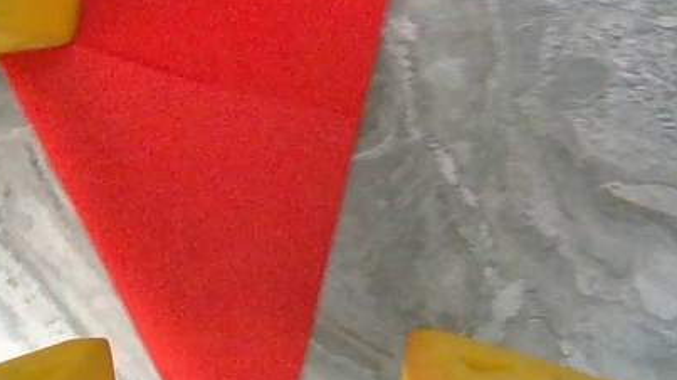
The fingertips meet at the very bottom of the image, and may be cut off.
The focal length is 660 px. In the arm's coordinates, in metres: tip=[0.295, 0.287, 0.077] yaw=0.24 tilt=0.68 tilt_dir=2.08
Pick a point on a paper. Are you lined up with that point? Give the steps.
Paper: at (236, 0)
Where the gripper would land, going straight down: (313, 326)
Error right in the picture ~ -0.016 m
Error up in the picture ~ 0.078 m
Picture right, in the arm's axes = (cos(yaw), sin(yaw)) = (cos(0.24), sin(0.24)) = (0.971, 0.238)
Picture up, in the arm's axes = (-sin(yaw), cos(yaw)) = (-0.238, 0.971)
Move = error right * picture right + error up * picture up = -0.016 * (0.971, 0.238) + 0.078 * (-0.238, 0.971) = (-0.034, 0.072) m
Goal = tip + move = (0.295, 0.287) + (-0.034, 0.072) = (0.261, 0.359) m
Length of the move = sqrt((-0.034)**2 + 0.072**2) = 0.080 m
Lined up (within 0.02 m)? 0.080 >= 0.02, so no
